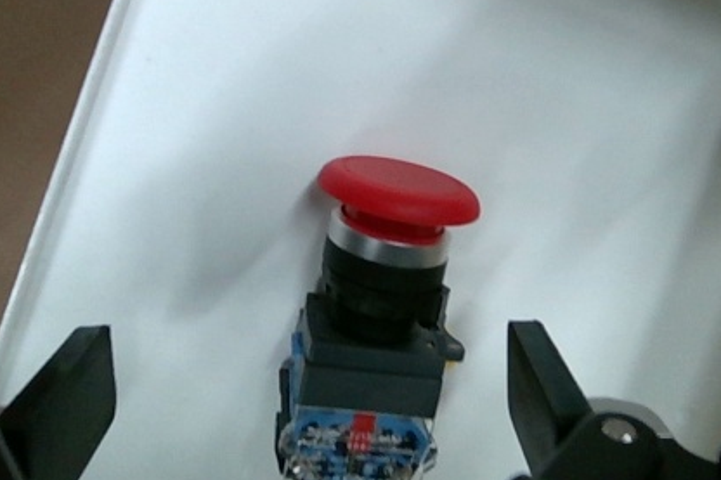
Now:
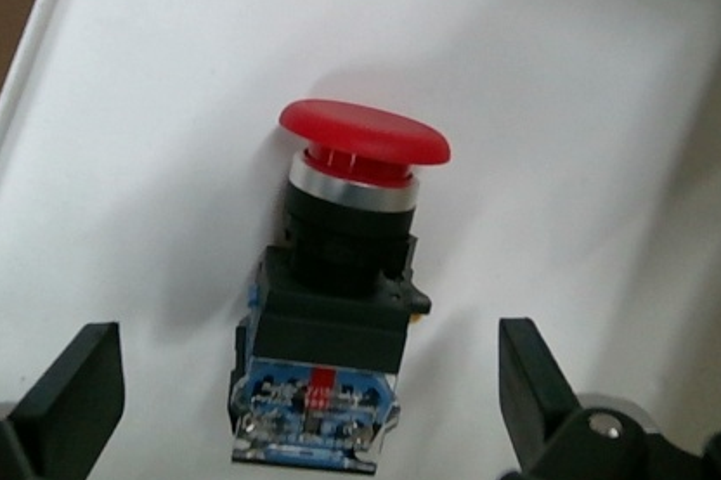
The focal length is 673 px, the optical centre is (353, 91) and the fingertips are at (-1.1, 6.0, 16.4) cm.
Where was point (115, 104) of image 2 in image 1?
[161, 163]
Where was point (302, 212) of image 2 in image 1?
[341, 269]
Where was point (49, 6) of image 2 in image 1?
[100, 74]
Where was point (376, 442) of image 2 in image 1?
out of view
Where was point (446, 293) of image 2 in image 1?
[478, 333]
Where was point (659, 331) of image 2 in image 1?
[689, 357]
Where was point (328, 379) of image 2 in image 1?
[368, 424]
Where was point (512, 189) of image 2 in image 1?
[540, 229]
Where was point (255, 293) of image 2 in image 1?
[298, 342]
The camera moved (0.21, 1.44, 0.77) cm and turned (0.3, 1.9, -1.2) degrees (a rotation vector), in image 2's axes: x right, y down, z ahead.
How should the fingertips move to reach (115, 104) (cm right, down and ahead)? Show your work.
Match in image 1: (161, 163)
Lens distortion: small
Corrected for the turn = (161, 163) rotated by (-0.3, -1.9, 1.2) degrees = (135, 163)
Disparity in y = 163 − 104 = 59 px
Pixels from centre = 163 − 91 = 72 px
Depth = (focal length × move down − pixels from centre × move ahead) ÷ disparity = (673 × 1.44 − 72 × 0.77) ÷ 59 = (969.12 − 55.44) ÷ 59 = 913.68 ÷ 59 = 15.5 cm
Right of the camera = (x − centre x) × depth ÷ focal length = (115 − 353) × 15.5 ÷ 673 = -5.5 cm
Down from the camera = (y − centre y) × depth ÷ focal length = (104 − 91) × 15.5 ÷ 673 = 0.3 cm
Offset = (right, down, depth) − fingertips = (-5.5, 0.3, 15.5) − (-1.1, 6.0, 16.4) = (-4.4, -5.7, -0.9) cm
Would the fingertips close on that exact spot? no
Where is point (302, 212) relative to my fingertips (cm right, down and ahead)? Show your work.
Match in image 1: (341, 269)
Lens distortion: small
Corrected for the turn = (341, 269) rotated by (-0.3, -1.9, 1.2) degrees = (315, 272)
Disparity in y = 272 − 212 = 60 px
Pixels from centre = 272 − 91 = 181 px
Depth = (focal length × move down − pixels from centre × move ahead) ÷ disparity = (673 × 1.44 − 181 × 0.77) ÷ 60 = (969.12 − 139.37) ÷ 60 = 829.75 ÷ 60 = 13.8 cm
Right of the camera = (x − centre x) × depth ÷ focal length = (302 − 353) × 13.8 ÷ 673 = -1.0 cm
Down from the camera = (y − centre y) × depth ÷ focal length = (212 − 91) × 13.8 ÷ 673 = 2.5 cm
Offset = (right, down, depth) − fingertips = (-1.0, 2.5, 13.8) − (-1.1, 6.0, 16.4) = (0.1, -3.5, -2.6) cm
Would the fingertips close on that exact spot? no
